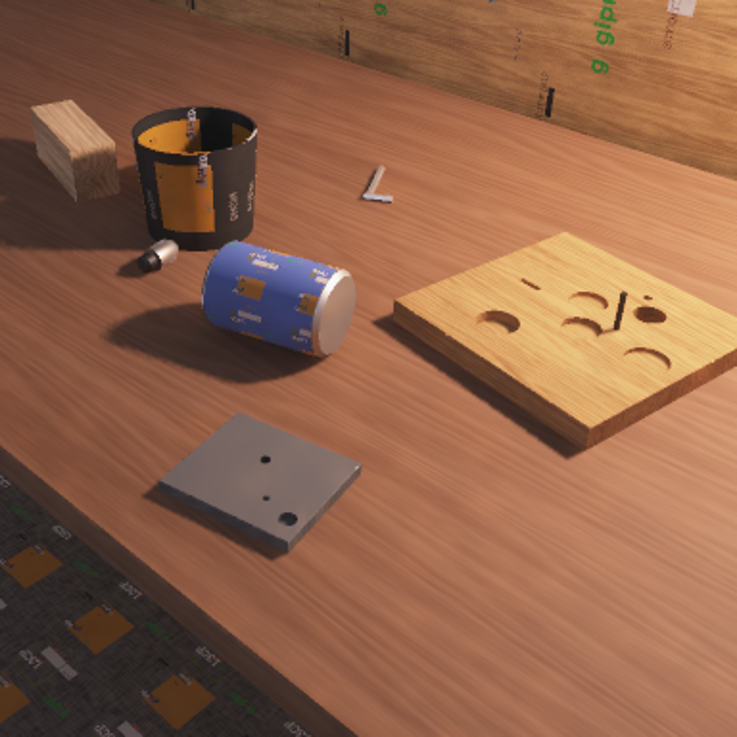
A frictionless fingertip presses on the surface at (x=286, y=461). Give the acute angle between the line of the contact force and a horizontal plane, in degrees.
90°.
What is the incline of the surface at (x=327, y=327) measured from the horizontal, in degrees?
89°.
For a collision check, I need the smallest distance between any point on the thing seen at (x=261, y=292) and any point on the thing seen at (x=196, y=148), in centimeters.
9.9 cm.
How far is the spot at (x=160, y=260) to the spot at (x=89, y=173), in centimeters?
18.3 cm.
